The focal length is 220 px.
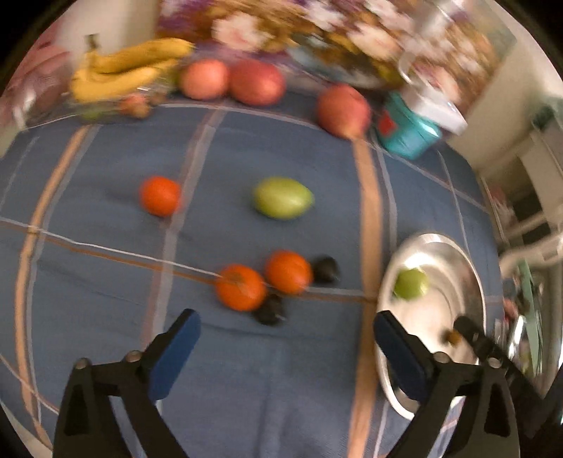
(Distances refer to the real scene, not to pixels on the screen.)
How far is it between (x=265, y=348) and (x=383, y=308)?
0.110 m

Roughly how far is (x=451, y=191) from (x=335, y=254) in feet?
1.058

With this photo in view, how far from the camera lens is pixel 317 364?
17.7 centimetres

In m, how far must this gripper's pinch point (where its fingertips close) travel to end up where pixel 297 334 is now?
0.068

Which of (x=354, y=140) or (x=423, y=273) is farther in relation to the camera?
(x=354, y=140)

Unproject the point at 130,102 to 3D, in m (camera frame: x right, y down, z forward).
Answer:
(-0.208, -0.196, 0.185)

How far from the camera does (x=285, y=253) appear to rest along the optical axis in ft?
0.590

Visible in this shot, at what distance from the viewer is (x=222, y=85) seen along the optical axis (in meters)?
0.232

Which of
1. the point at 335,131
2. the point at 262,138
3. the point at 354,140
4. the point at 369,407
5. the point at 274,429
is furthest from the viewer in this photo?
the point at 354,140

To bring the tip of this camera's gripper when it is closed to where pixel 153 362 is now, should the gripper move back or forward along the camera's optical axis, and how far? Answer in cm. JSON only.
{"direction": "back", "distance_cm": 7.1}

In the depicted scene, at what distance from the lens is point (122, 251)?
165 millimetres

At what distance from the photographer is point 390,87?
0.259 meters

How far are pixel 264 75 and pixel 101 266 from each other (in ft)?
0.966

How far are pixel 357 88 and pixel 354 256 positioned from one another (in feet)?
0.933

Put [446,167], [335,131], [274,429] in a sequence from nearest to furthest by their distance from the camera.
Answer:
[274,429], [335,131], [446,167]

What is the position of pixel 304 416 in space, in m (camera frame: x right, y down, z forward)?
(0.019, 0.158, 0.157)

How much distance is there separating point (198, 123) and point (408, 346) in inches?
11.76

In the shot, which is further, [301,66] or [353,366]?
[301,66]

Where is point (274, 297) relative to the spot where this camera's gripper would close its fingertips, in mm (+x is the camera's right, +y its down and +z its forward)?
(-8, 6, 43)

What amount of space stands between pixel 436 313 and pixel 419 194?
176 mm

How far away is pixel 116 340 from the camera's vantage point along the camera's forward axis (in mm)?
139

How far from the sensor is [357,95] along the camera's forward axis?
9.00 inches

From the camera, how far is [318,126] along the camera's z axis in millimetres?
271

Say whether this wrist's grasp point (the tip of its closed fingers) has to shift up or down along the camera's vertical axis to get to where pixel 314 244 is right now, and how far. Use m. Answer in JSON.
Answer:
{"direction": "up", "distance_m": 0.038}

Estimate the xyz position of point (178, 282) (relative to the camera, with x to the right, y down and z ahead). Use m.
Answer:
(-0.093, 0.030, 0.171)

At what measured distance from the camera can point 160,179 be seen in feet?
0.535

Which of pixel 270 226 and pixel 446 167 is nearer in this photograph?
pixel 270 226
